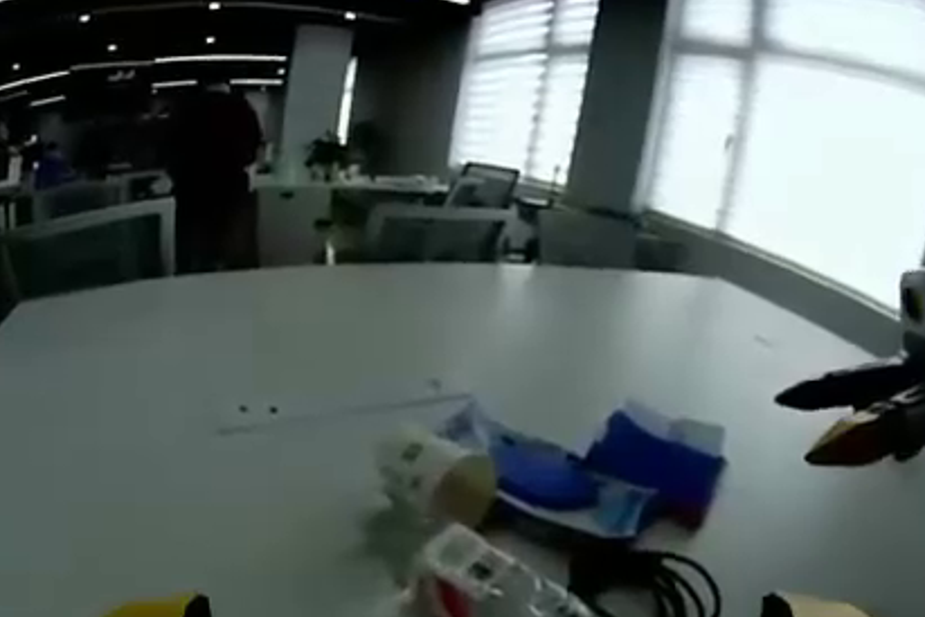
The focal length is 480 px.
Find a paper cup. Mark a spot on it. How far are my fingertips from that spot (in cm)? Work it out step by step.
Where the fingertips would meet: at (504, 557), depth ~ 12.4 cm
Paper cup: at (433, 478), depth ~ 34.5 cm
Ahead = object depth - fingertip depth = 34.5 - 12.4 = 22.1 cm
Right of the fingertips ~ -5.7 cm
Down from the fingertips ~ 2.8 cm
Straight-line distance = sqrt(ahead**2 + right**2 + down**2) = sqrt(22.1**2 + (-5.7)**2 + 2.8**2) = 23.0 cm
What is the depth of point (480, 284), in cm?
94.3
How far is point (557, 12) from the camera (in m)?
2.971
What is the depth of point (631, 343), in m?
0.770
